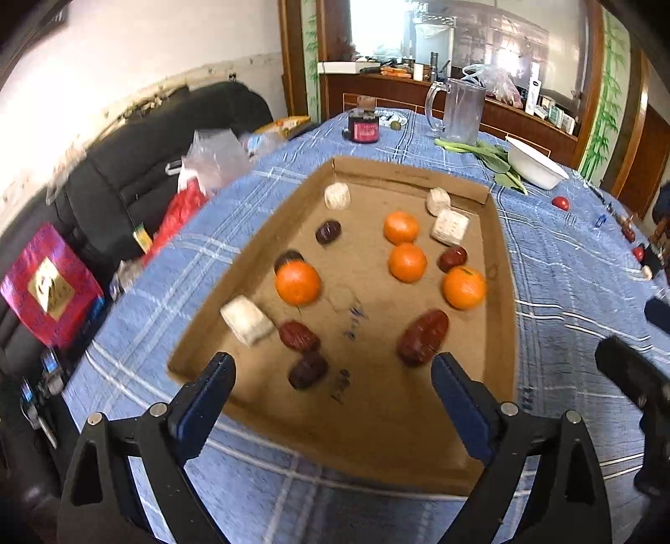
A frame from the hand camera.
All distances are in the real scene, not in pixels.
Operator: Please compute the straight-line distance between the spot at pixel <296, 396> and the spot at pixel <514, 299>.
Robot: About 16.8 cm.
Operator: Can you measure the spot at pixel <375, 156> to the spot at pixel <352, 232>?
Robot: About 20.6 cm.
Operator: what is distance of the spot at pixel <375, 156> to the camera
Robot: About 38.0 cm.
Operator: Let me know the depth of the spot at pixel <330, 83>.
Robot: About 100.3 cm.
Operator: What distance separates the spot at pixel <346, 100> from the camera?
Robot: About 103.0 cm.
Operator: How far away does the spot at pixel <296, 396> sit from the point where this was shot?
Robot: About 15.4 cm.
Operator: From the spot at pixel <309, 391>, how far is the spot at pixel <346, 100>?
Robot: About 129.8 cm.
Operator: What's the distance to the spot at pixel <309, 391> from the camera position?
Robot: About 15.6 cm.
